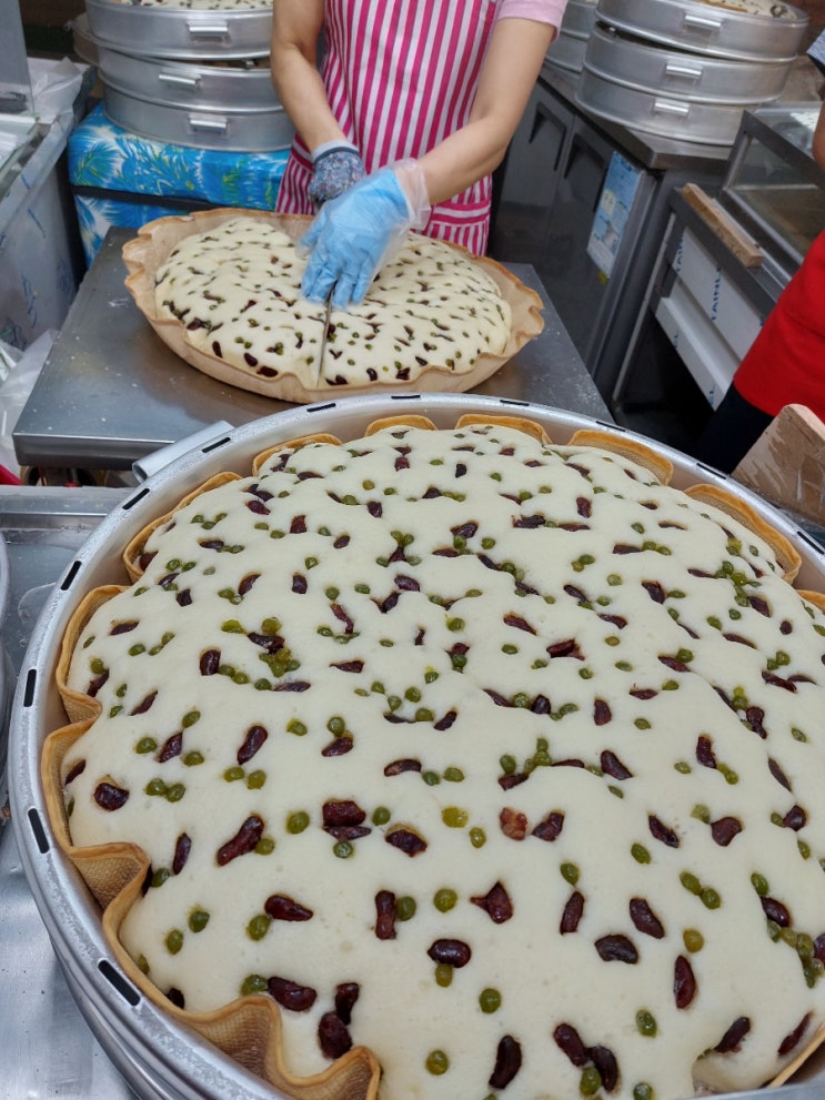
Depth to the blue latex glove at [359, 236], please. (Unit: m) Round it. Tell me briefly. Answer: Close to 1.3 metres.
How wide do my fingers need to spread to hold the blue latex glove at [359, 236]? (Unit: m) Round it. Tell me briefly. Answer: Probably around 0.1 metres.
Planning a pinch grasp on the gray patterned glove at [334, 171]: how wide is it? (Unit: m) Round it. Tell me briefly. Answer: Close to 0.1 metres.
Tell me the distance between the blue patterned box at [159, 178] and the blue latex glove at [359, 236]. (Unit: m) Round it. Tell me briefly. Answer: Close to 0.8 metres.
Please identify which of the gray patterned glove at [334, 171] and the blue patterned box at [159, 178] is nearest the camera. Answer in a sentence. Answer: The gray patterned glove is in front.
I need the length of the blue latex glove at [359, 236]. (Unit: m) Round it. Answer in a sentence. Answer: It's 0.2 metres long.
